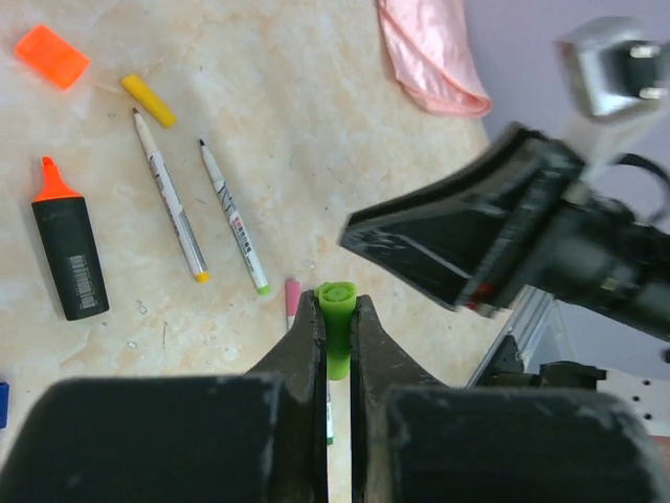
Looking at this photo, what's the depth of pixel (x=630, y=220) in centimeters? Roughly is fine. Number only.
22
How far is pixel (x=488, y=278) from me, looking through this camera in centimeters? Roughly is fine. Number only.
23
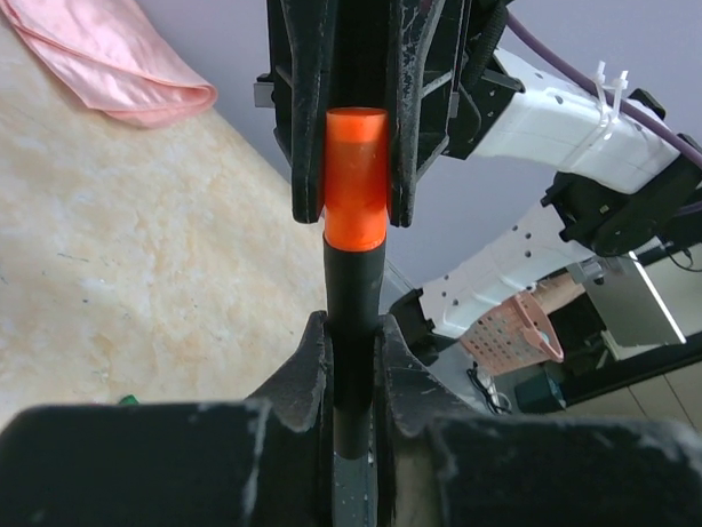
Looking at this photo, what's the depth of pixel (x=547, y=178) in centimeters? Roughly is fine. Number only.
80
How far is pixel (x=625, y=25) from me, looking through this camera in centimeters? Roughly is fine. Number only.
63
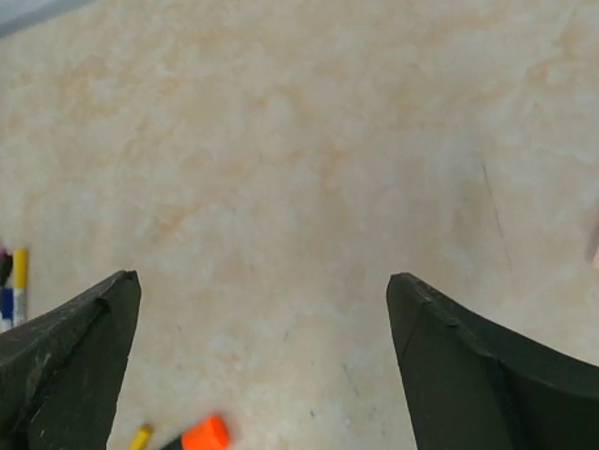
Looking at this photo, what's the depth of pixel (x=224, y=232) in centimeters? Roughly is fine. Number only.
41
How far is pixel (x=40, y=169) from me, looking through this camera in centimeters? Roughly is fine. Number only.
53
